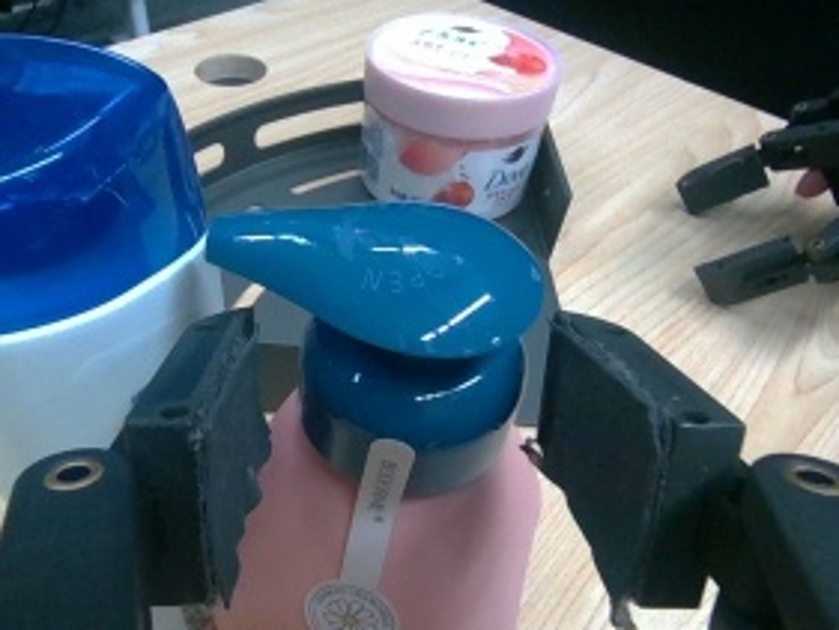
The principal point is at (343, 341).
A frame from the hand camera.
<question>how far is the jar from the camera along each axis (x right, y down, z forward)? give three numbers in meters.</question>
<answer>[0.055, -0.125, 0.302]</answer>
